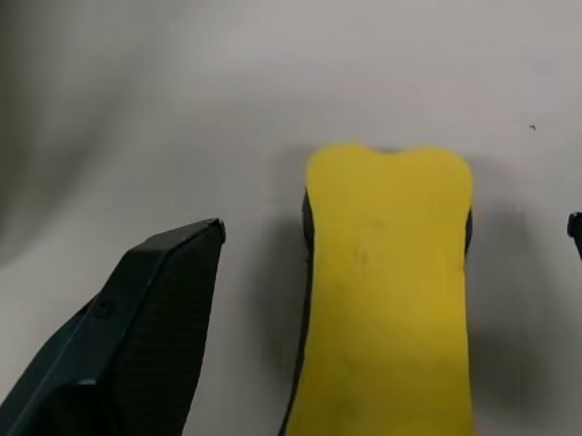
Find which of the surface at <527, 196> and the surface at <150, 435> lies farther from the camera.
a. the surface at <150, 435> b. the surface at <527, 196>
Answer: b
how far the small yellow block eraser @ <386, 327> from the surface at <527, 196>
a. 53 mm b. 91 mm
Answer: a
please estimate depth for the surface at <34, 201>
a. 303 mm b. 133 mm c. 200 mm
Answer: b
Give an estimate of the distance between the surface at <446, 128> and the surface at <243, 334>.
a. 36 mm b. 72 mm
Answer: b
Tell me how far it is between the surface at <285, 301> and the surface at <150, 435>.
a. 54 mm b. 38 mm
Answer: a
